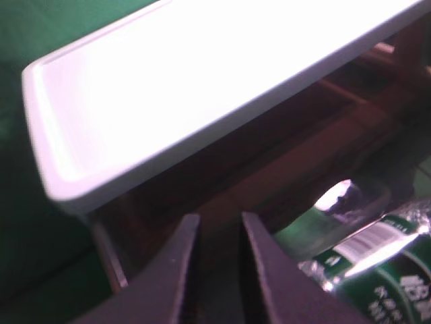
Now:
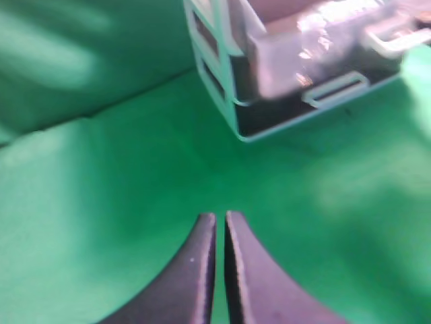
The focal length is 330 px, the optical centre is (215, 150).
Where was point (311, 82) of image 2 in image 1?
hidden
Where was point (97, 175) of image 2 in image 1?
out of view
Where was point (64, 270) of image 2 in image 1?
out of view
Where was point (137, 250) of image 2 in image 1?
out of view
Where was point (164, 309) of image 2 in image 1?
on the gripper
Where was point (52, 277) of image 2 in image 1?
out of view
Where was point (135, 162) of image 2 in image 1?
out of view
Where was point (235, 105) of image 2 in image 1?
out of view
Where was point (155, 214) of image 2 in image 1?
out of view
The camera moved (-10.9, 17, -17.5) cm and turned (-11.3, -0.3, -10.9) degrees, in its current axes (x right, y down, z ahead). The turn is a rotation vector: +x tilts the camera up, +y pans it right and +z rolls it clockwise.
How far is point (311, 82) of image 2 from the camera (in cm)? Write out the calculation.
Match in image 1: hidden, so can't triangulate
Estimated depth: about 52.4 cm
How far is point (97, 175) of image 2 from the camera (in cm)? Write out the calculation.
Match in image 1: out of view, so can't triangulate
Estimated depth: about 58.7 cm
